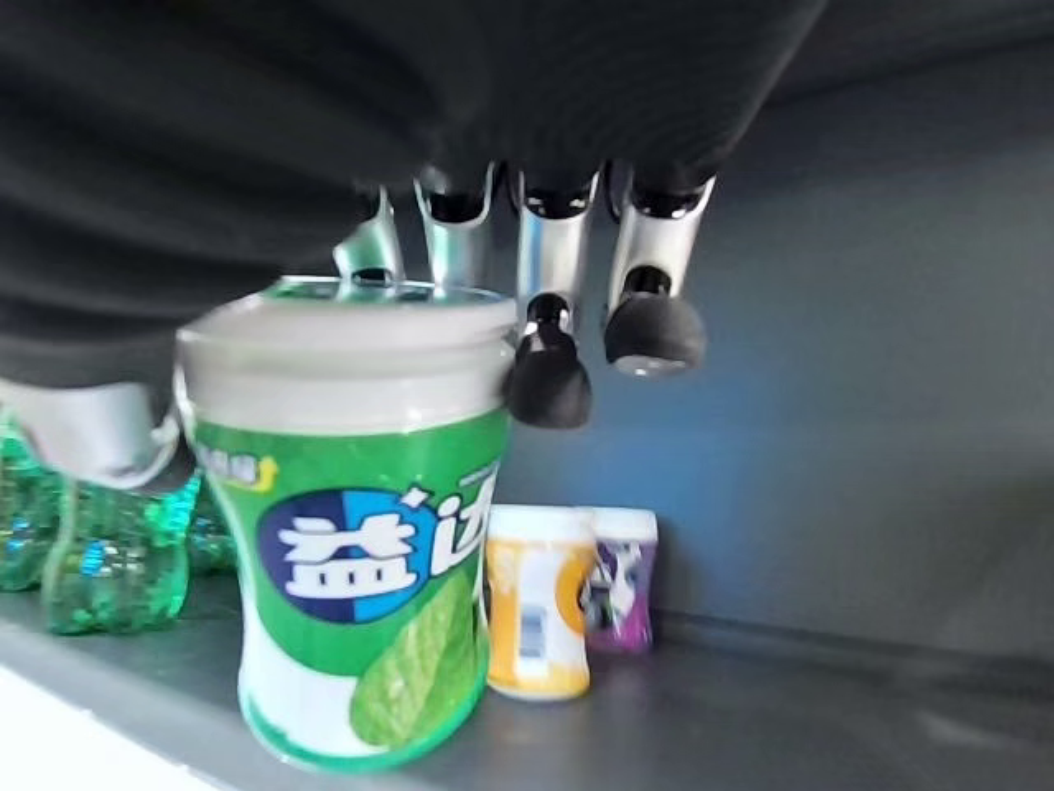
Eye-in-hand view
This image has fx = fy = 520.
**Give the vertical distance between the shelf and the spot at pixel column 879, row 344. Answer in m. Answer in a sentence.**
The spot at pixel column 879, row 344 is 0.198 m above the shelf.

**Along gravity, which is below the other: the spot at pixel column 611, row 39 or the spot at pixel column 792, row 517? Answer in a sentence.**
Of the spot at pixel column 611, row 39 and the spot at pixel column 792, row 517, the spot at pixel column 792, row 517 is lower.

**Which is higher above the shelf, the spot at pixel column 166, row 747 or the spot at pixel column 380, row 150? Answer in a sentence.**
Of the spot at pixel column 166, row 747 and the spot at pixel column 380, row 150, the spot at pixel column 380, row 150 is higher.

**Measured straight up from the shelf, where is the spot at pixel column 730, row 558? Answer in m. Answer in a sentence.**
Measured up from the shelf, the spot at pixel column 730, row 558 is at 0.058 m.

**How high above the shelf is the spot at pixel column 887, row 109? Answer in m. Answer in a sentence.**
The spot at pixel column 887, row 109 is 0.349 m above the shelf.

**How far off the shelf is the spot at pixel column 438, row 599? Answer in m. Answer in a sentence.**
Measured up from the shelf, the spot at pixel column 438, row 599 is at 0.073 m.

